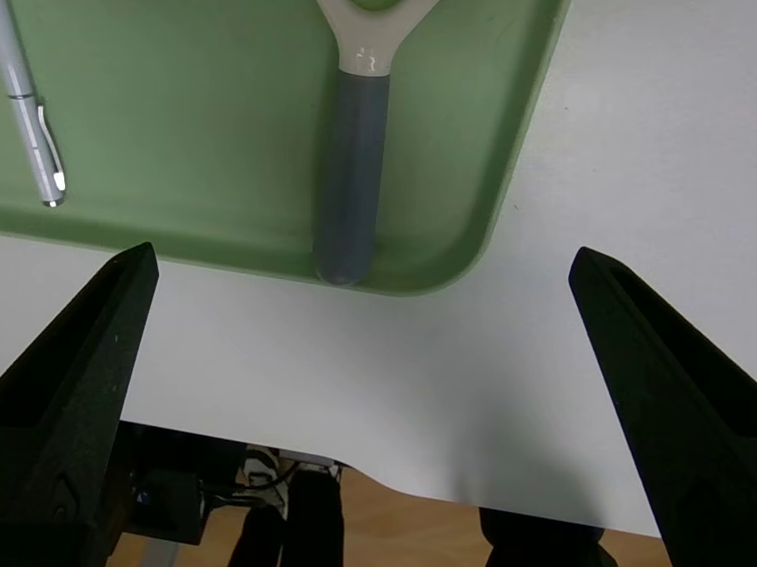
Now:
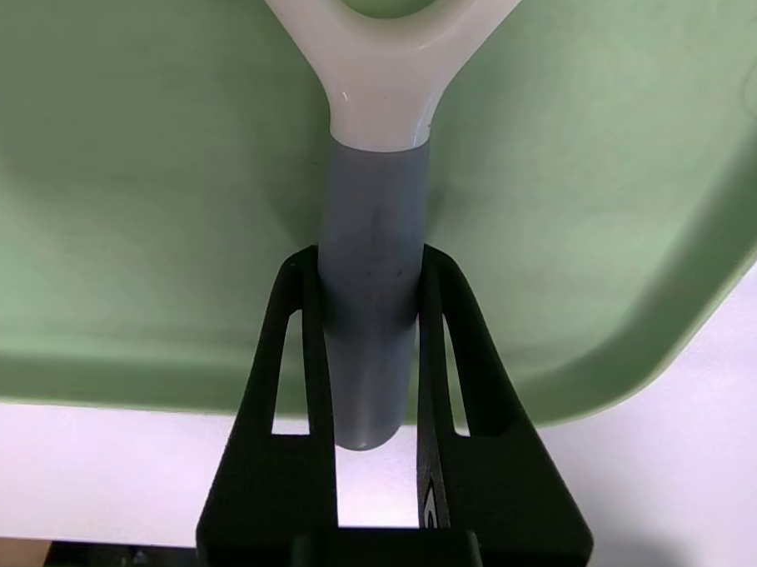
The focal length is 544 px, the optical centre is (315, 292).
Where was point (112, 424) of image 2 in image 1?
hidden
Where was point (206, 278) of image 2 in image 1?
[206, 170]
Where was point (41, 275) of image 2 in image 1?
[109, 161]
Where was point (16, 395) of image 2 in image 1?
[82, 243]
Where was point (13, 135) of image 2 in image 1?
[108, 69]
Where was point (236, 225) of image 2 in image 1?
[224, 133]
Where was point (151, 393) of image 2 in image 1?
[166, 250]
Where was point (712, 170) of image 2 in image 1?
[501, 115]
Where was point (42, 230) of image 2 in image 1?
[114, 130]
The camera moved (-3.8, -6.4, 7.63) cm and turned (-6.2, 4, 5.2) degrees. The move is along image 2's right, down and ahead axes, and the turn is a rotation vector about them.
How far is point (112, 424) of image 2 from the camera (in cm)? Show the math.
In image 1: hidden, so can't triangulate
Depth by eye ≈ 18.0 cm
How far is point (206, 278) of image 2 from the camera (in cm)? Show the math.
In image 1: (206, 170)
Lens distortion: small
With the camera's turn undone = (206, 170) rotated by (6.2, -4, -5.2) degrees = (148, 116)
Disparity in y = 116 - 278 = -162 px
Pixels from centre = 116 - 292 = -176 px
Depth = (focal length · move down - pixels from centre · move ahead) / disparity = (544 · (-6.4) - (-176) · 7.63) / (-162) = (-3481.6 - (-1342.88)) / (-162) = -2138.72 / (-162) = 13.2 cm
